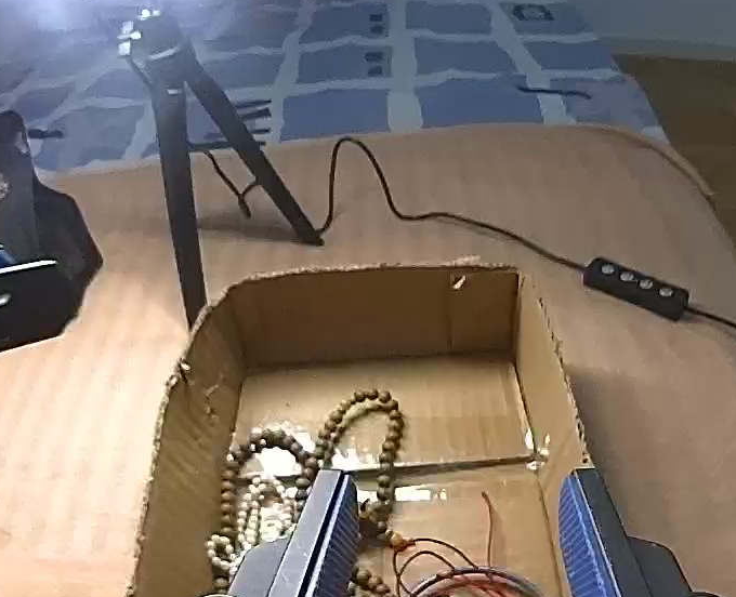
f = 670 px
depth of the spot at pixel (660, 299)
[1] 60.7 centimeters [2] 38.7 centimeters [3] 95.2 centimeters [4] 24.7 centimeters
[2] 38.7 centimeters
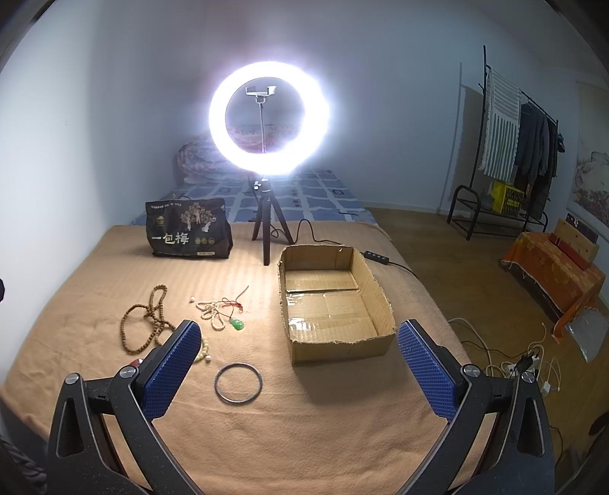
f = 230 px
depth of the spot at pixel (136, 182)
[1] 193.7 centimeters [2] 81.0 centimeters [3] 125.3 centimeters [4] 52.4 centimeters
[2] 81.0 centimeters
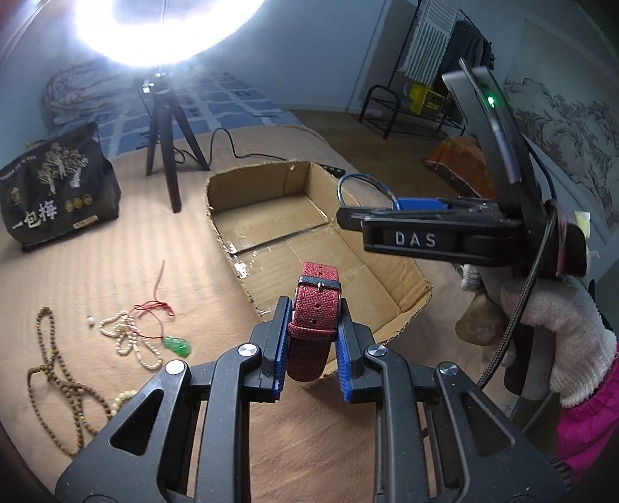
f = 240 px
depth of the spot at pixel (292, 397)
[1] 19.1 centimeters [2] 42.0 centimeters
[1] 19.1 centimeters
